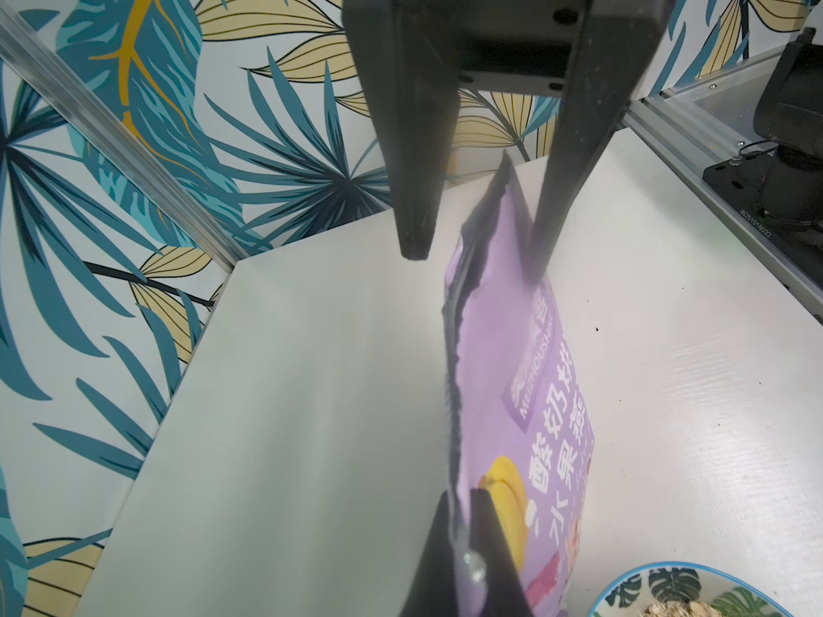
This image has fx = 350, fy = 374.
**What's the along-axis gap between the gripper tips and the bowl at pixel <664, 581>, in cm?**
about 4 centimeters

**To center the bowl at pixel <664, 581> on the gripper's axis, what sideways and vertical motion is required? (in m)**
0.11 meters right; 0.12 meters down

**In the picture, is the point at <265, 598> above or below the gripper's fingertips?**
below

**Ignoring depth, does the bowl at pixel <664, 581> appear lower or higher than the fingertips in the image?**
lower

